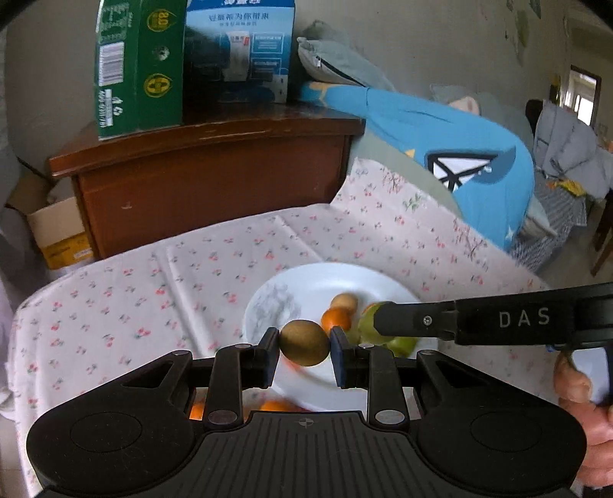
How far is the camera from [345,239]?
0.438 meters

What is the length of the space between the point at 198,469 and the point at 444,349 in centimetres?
30.1

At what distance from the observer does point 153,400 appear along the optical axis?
6.3 centimetres

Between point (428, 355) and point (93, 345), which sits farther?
point (93, 345)

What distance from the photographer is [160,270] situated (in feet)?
1.099

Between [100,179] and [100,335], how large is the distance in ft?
0.635

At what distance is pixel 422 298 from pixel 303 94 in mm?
505

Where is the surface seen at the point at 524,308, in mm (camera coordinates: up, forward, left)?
(-17, 87, -85)

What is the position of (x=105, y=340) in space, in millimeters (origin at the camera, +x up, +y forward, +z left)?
(-81, 242, 216)

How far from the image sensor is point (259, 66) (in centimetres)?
48.2

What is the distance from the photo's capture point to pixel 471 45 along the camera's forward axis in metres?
0.884

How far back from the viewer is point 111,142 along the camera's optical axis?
258 millimetres

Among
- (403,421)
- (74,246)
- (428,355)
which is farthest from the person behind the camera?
(74,246)

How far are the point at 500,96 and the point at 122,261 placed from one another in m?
1.839

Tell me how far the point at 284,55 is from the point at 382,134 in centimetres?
27.9

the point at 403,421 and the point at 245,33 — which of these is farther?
the point at 245,33

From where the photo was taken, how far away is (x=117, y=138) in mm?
264

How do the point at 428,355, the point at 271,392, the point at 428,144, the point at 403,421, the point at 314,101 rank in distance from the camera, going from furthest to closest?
the point at 314,101 > the point at 428,144 > the point at 271,392 > the point at 428,355 > the point at 403,421

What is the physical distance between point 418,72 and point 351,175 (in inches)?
30.54

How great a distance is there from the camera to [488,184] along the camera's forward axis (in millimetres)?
300

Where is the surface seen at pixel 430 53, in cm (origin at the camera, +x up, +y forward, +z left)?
(84.5, 83.4, -49.2)

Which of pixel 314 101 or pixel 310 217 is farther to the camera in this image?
pixel 314 101

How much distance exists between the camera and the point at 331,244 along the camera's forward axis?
0.421 meters
